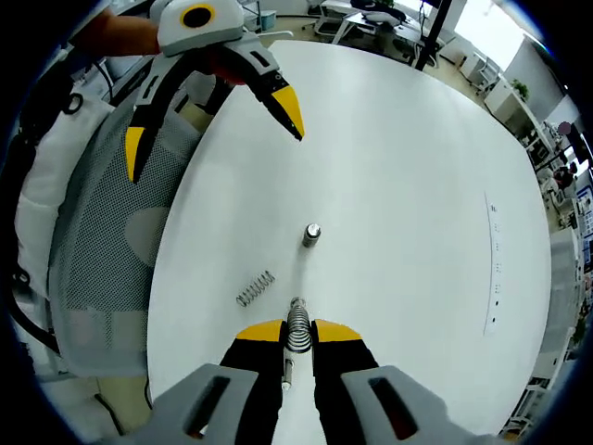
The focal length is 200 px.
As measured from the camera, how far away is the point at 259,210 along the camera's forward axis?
246 millimetres

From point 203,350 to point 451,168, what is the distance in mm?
507

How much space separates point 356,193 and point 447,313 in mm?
232

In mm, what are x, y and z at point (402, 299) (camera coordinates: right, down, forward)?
(134, 92, 219)

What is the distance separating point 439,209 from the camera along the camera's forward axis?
0.254 metres

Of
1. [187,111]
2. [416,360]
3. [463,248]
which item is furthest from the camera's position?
[187,111]

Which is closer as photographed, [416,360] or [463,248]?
[416,360]

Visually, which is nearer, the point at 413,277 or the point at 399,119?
the point at 413,277

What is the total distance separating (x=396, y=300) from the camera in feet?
0.719

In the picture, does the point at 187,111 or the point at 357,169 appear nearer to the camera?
the point at 357,169

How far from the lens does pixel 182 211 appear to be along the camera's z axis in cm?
24.4

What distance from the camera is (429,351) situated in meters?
0.197

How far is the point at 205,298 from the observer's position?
215mm

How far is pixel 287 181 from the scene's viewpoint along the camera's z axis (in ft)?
0.845

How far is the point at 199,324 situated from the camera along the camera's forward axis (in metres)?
0.206

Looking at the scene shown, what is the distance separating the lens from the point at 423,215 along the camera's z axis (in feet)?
0.821

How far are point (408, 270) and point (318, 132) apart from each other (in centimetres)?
24.5

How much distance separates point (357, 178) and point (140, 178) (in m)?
0.324

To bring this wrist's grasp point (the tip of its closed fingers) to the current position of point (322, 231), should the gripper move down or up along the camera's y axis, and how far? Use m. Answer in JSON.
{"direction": "up", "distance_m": 0.060}

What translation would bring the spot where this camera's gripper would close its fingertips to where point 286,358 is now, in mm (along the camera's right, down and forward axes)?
(-20, 94, 75)

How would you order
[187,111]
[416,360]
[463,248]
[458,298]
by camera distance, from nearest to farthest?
[416,360]
[458,298]
[463,248]
[187,111]

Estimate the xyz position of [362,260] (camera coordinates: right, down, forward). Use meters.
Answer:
(0.078, 0.039, 0.232)

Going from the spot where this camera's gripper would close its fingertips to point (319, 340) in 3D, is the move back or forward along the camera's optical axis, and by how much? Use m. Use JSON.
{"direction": "back", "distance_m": 0.045}

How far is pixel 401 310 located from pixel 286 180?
23.3cm

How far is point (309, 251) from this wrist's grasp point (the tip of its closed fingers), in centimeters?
11.5

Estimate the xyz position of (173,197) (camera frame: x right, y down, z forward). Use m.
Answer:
(-0.210, -0.053, 0.274)

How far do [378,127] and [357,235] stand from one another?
20.5 centimetres
